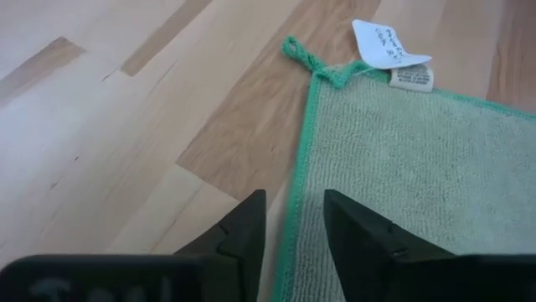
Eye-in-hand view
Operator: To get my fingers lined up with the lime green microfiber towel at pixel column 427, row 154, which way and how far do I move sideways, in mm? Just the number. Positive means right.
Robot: 75
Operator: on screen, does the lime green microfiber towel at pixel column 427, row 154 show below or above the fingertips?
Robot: above
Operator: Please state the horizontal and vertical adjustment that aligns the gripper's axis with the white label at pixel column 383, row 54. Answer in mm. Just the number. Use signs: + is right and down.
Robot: [61, -53]
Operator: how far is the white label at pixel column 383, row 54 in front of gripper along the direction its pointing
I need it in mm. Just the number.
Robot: 84
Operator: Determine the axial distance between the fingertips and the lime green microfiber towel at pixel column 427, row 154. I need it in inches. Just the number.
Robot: 1.6
